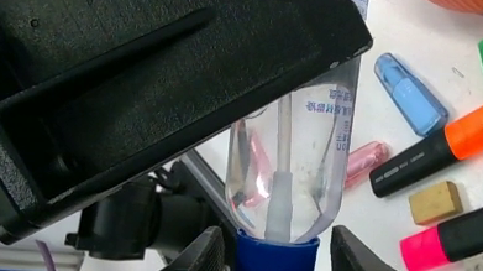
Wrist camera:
1. To centre the tan block located at x=437, y=202 in the shot, which way should the camera pan, right or left?
A. right
B. left
A. right
2. In standard image coordinates, is the x value of the tan block located at x=437, y=202 less than half the image width?
A. no
B. yes
A. no
